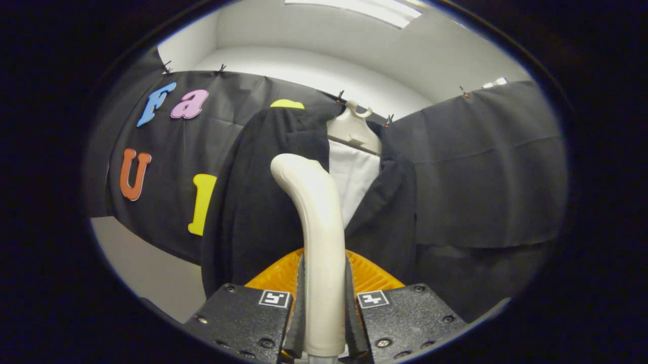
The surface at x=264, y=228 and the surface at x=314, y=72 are 72.7 inches apart.
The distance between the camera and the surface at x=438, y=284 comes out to 14.6 inches.
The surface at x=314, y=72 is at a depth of 52.5 inches.
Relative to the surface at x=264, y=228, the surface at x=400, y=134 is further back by 22.6 inches.
